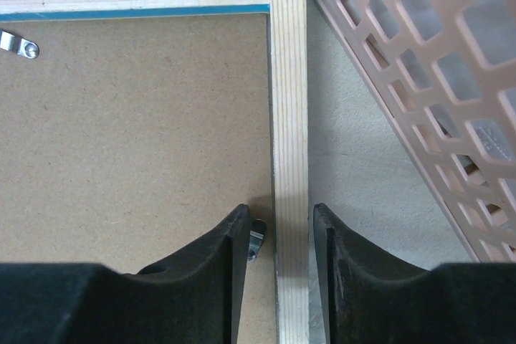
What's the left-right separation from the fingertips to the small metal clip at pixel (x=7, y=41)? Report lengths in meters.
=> Left: 0.132 meters
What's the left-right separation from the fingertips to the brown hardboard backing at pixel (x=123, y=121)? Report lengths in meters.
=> Left: 0.080 meters
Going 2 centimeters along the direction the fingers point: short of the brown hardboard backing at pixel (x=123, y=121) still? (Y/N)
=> Y
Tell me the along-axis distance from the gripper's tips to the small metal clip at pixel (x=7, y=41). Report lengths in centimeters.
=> 6.3 centimeters
